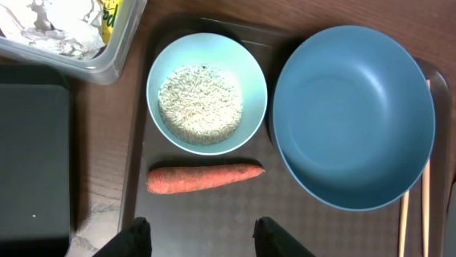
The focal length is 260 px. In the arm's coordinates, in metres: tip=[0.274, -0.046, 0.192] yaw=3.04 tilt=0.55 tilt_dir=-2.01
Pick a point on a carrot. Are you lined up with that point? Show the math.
Carrot: at (170, 180)
Where the gripper would land: (165, 181)
Offset right in the image ~ 0.005 m
Offset up in the image ~ 0.001 m
Image right, in the arm's axes = (cos(yaw), sin(yaw)) = (cos(3.04), sin(3.04)) = (-0.995, 0.101)
Image up, in the arm's axes = (-sin(yaw), cos(yaw)) = (-0.101, -0.995)
Move = offset right * image right + offset up * image up = 0.005 * (-0.995, 0.101) + 0.001 * (-0.101, -0.995) = (-0.005, 0.000) m
New position = tip + move = (0.274, -0.046) + (-0.005, 0.000) = (0.269, -0.046) m
Distance to move = sqrt((-0.005)**2 + 0.000**2) = 0.005 m
Lined up (within 0.02 m)? 0.005 < 0.02, so yes
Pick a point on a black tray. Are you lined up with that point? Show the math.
Black tray: at (201, 221)
Where the gripper would land: (165, 181)
Offset right in the image ~ 0.042 m
Offset up in the image ~ -0.048 m
Image right, in the arm's axes = (cos(yaw), sin(yaw)) = (cos(3.04), sin(3.04)) = (-0.995, 0.101)
Image up, in the arm's axes = (-sin(yaw), cos(yaw)) = (-0.101, -0.995)
Move = offset right * image right + offset up * image up = 0.042 * (-0.995, 0.101) + (-0.048) * (-0.101, -0.995) = (-0.037, 0.052) m
New position = tip + move = (0.274, -0.046) + (-0.037, 0.052) = (0.237, 0.006) m
Distance to move = sqrt((-0.037)**2 + 0.052**2) = 0.064 m
Lined up (within 0.02 m)? 0.064 >= 0.02, so no
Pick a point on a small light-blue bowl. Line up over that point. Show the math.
Small light-blue bowl: at (203, 48)
Where the gripper would land: (165, 181)
Offset right in the image ~ 0.036 m
Offset up in the image ~ 0.138 m
Image right, in the arm's axes = (cos(yaw), sin(yaw)) = (cos(3.04), sin(3.04)) = (-0.995, 0.101)
Image up, in the arm's axes = (-sin(yaw), cos(yaw)) = (-0.101, -0.995)
Move = offset right * image right + offset up * image up = 0.036 * (-0.995, 0.101) + 0.138 * (-0.101, -0.995) = (-0.050, -0.134) m
New position = tip + move = (0.274, -0.046) + (-0.050, -0.134) = (0.224, -0.180) m
Distance to move = sqrt((-0.050)**2 + (-0.134)**2) = 0.143 m
Lined up before the move (within 0.02 m)? 0.143 >= 0.02, so no
